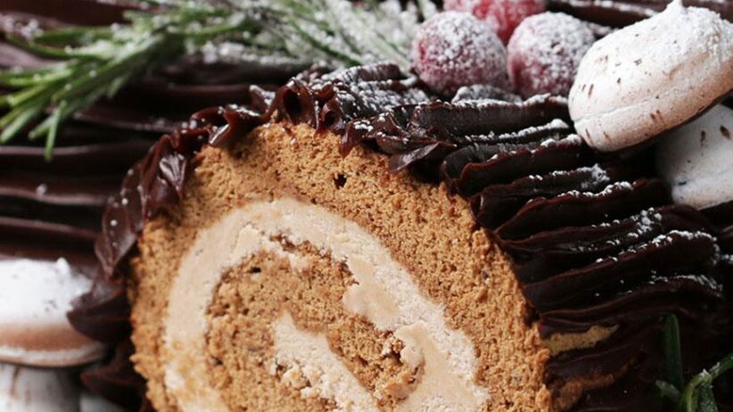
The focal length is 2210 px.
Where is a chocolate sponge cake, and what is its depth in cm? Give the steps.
Pixel: (404, 309)
Edges: (102, 244), (705, 331)
Size in pixels = √((705 - 102)² + (331 - 244)²) = 609 px
Actual size ≈ 10.6 cm
Depth = focal length · actual size / size in pixels = 2210 · 10.6 / 609 = 38.5 cm
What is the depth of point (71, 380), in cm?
43.5
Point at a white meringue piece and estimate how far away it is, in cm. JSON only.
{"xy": [655, 75], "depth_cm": 37.4}
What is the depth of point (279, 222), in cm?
39.5
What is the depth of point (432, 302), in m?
0.378
